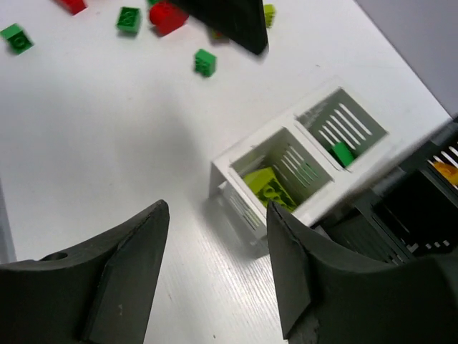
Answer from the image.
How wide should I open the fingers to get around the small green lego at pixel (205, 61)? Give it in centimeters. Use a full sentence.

Width-wise, the small green lego at pixel (205, 61) comes in at 4 centimeters.

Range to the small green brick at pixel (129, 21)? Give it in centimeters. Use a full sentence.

Seen from the camera, the small green brick at pixel (129, 21) lies at a depth of 48 centimeters.

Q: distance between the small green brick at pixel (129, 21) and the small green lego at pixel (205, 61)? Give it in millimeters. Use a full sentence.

The segment joining the small green brick at pixel (129, 21) and the small green lego at pixel (205, 61) has a length of 161 millimeters.

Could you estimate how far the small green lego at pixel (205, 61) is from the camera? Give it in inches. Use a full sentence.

The estimated depth of the small green lego at pixel (205, 61) from the camera is 18 inches.

